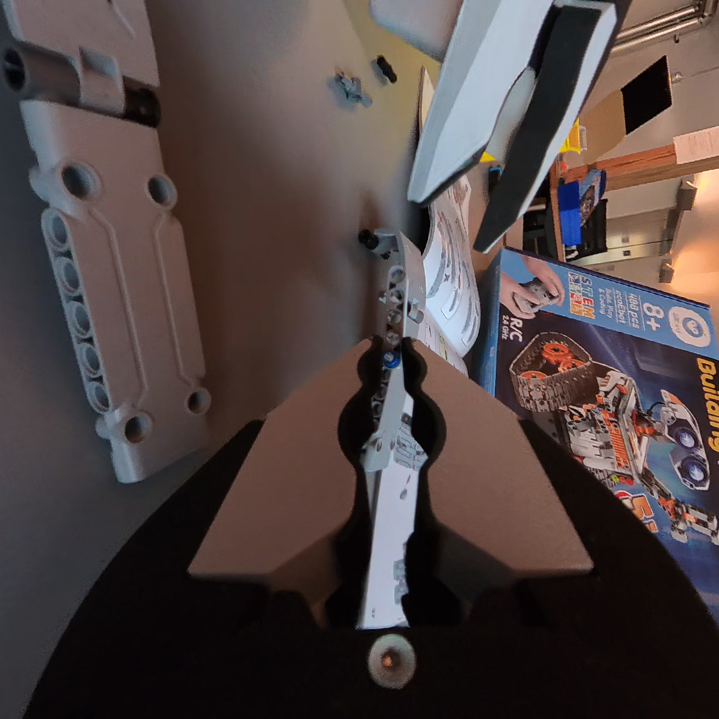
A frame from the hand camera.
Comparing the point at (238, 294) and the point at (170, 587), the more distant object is the point at (238, 294).
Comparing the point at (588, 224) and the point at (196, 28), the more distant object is the point at (588, 224).
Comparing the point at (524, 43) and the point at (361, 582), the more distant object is the point at (361, 582).
